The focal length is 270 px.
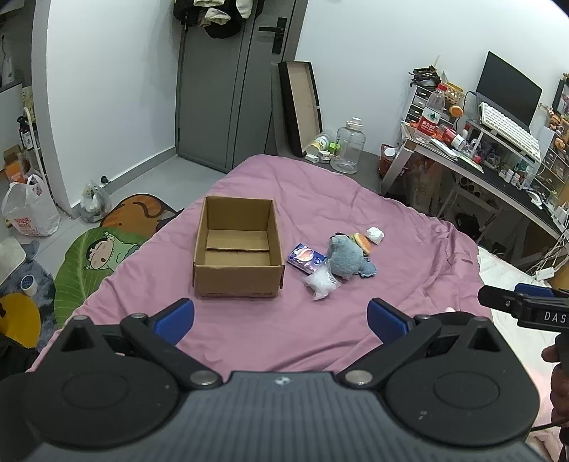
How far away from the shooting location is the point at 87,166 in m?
1.113

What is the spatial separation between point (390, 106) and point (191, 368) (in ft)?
4.501

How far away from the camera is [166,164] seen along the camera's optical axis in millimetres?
1695

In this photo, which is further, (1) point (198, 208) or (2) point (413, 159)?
(2) point (413, 159)

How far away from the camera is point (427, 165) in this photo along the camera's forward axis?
1058mm

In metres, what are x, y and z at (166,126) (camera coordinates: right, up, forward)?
(-0.795, 0.762, 1.579)

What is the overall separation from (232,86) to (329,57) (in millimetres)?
599

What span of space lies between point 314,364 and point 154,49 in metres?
1.694

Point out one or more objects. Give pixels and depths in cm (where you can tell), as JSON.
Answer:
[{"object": "cardboard box", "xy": [237, 248], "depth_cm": 58.0}, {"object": "bed", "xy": [408, 248], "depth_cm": 68.7}, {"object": "small printed packet", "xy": [305, 257], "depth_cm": 57.8}, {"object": "clear plastic bag", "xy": [320, 282]}]

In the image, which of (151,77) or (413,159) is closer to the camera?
(413,159)

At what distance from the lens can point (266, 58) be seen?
47.09 inches

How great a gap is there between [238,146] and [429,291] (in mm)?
1397

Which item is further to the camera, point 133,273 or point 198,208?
point 198,208

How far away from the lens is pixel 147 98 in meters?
1.298

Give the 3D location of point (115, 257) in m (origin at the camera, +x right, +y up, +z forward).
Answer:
(-0.757, -0.088, 1.031)

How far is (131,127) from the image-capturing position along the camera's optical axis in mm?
1292

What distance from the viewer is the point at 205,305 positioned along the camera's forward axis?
0.471 m

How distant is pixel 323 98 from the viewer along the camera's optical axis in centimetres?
123.1
